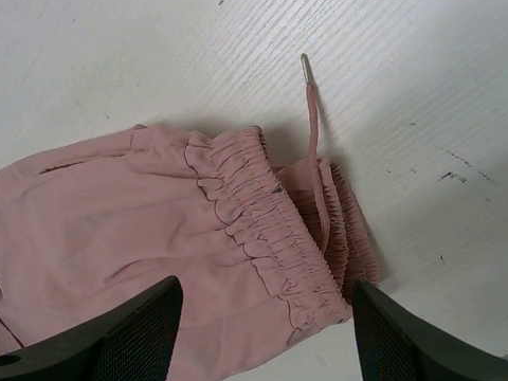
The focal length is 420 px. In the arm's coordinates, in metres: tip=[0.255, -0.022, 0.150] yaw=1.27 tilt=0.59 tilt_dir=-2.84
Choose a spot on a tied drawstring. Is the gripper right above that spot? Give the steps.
Tied drawstring: pixel (311, 93)
Spot straight below the gripper: (350, 182)
Error right in the picture ≈ -0.027 m
Error up in the picture ≈ 0.054 m
Picture right, in the arm's axes = (cos(yaw), sin(yaw)) = (cos(1.27), sin(1.27)) = (0.296, 0.955)
Picture up, in the arm's axes = (-sin(yaw), cos(yaw)) = (-0.955, 0.296)
Move = error right * picture right + error up * picture up = -0.027 * (0.296, 0.955) + 0.054 * (-0.955, 0.296) = (-0.060, -0.010) m
New position = tip + move = (0.255, -0.022) + (-0.060, -0.010) = (0.195, -0.032) m
Distance to move = sqrt((-0.060)^2 + (-0.010)^2) = 0.061 m
Lined up (within 0.02 m)? 0.061 >= 0.02, so no
